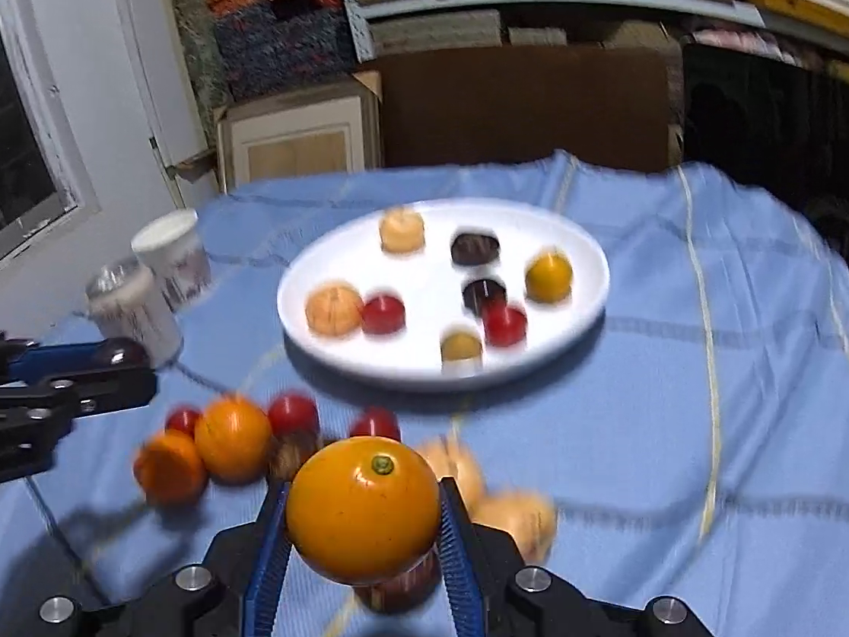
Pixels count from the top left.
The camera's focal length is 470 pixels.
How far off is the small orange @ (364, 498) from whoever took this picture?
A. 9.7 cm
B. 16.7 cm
A
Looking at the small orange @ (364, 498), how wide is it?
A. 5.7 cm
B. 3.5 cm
B
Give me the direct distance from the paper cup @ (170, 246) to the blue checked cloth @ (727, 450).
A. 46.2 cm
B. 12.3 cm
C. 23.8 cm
A
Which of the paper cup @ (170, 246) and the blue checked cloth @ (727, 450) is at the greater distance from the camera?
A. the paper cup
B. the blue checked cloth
A
